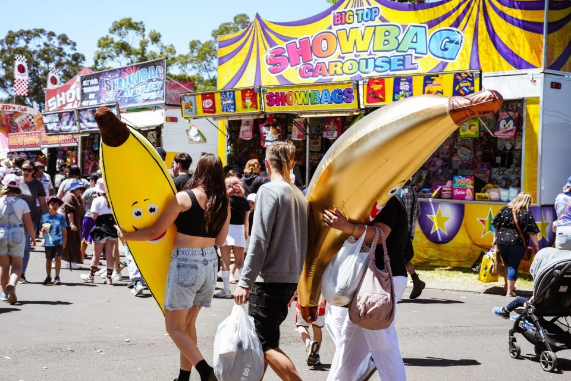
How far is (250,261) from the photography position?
176 inches

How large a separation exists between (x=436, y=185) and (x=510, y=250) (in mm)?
3676

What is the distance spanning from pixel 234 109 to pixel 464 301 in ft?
24.7

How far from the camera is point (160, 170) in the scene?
521 centimetres

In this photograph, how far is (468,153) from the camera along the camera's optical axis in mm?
13547

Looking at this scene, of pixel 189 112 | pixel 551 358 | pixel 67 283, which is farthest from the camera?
pixel 189 112

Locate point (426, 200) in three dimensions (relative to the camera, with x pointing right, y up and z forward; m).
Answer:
(2.87, -0.21, 13.27)

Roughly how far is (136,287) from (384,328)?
20.1 feet

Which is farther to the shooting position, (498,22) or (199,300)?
(498,22)

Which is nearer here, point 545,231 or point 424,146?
point 424,146

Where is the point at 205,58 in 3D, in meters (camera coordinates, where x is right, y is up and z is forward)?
(-6.06, 10.03, 49.31)

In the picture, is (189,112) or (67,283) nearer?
(67,283)

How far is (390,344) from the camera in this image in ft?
14.6

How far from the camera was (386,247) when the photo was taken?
15.3 ft

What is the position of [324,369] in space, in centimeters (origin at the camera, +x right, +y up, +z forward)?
(37, -168, 610)

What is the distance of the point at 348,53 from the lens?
14.5 m

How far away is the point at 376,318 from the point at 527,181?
351 inches

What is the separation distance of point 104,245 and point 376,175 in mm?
8473

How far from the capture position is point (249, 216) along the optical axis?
12375 millimetres

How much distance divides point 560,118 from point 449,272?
3588mm

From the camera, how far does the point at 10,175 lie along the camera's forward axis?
8.95 m

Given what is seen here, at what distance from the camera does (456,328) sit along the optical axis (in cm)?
801

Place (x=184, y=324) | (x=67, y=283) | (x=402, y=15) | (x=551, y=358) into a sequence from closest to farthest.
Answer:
(x=184, y=324) → (x=551, y=358) → (x=67, y=283) → (x=402, y=15)
